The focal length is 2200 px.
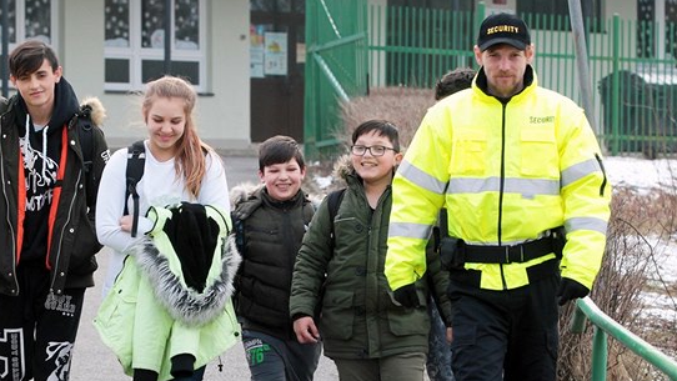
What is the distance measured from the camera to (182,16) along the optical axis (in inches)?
1535

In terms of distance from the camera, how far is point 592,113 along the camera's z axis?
528 inches

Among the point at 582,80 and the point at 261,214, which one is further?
the point at 582,80

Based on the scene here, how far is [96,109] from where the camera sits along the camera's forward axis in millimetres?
9319

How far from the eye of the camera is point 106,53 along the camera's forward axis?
125ft

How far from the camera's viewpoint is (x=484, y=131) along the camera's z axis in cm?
782

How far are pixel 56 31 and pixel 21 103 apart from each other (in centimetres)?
2878

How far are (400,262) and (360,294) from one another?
35.5 inches

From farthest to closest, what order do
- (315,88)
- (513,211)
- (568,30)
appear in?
(568,30) → (315,88) → (513,211)

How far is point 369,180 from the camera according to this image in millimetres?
9115

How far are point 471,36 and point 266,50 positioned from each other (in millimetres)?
11308

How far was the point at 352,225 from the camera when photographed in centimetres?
895

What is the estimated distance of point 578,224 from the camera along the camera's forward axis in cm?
762

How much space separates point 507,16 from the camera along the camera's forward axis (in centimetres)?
794

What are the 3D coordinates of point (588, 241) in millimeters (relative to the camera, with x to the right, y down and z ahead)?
(858, 176, 7533)

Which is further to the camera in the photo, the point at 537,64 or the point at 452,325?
the point at 537,64

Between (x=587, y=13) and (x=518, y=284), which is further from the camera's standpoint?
(x=587, y=13)

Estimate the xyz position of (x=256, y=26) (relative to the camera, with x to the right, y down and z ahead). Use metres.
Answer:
(-1.50, -3.00, 40.32)

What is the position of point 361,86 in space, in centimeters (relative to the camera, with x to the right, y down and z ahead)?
(25, -114, 2425)

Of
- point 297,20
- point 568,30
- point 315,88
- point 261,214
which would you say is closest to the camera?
point 261,214

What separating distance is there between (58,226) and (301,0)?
32094 mm

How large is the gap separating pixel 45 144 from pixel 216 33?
29819mm

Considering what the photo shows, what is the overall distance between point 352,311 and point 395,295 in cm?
88
